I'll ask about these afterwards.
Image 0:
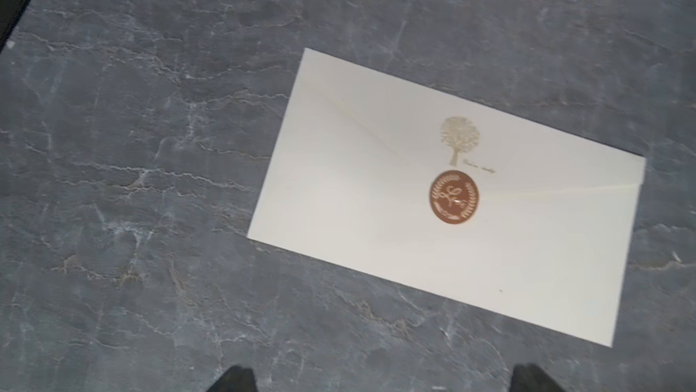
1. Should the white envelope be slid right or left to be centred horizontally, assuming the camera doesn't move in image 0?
left
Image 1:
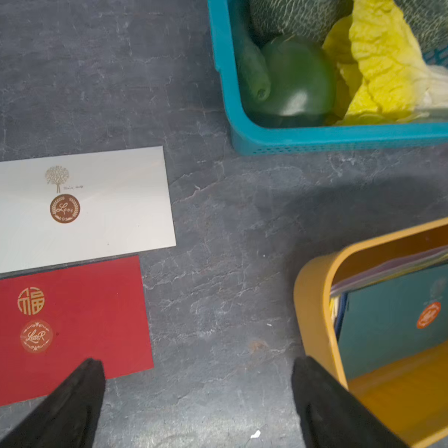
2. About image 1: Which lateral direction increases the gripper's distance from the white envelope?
right
